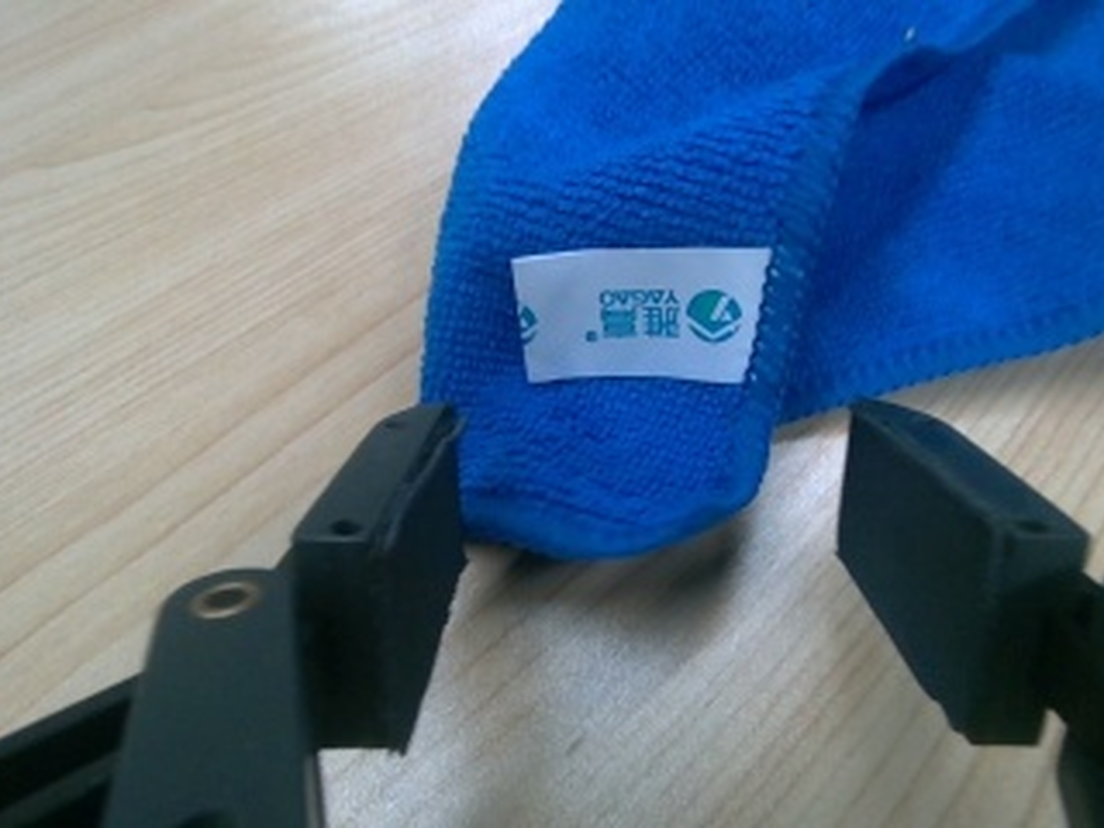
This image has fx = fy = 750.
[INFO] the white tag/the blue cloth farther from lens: The blue cloth
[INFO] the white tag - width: 20 mm
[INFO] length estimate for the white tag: 38 mm
